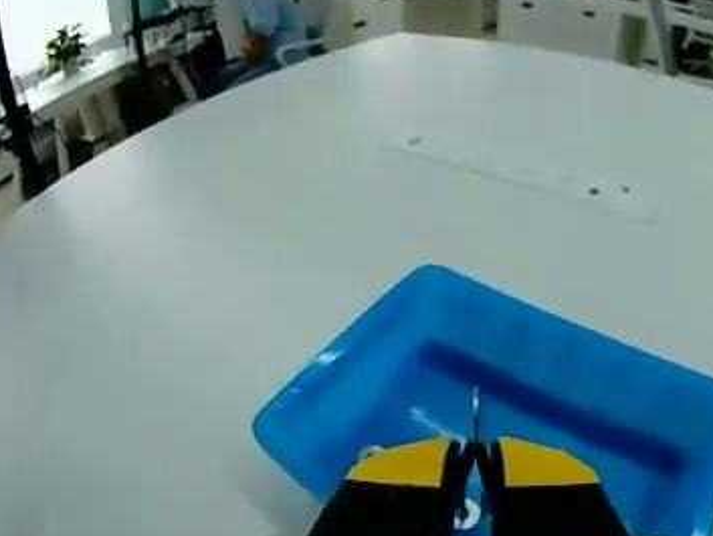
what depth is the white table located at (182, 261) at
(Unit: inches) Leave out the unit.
13.5

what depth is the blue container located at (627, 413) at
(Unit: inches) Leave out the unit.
6.4

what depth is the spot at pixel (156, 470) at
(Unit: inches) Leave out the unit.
8.0

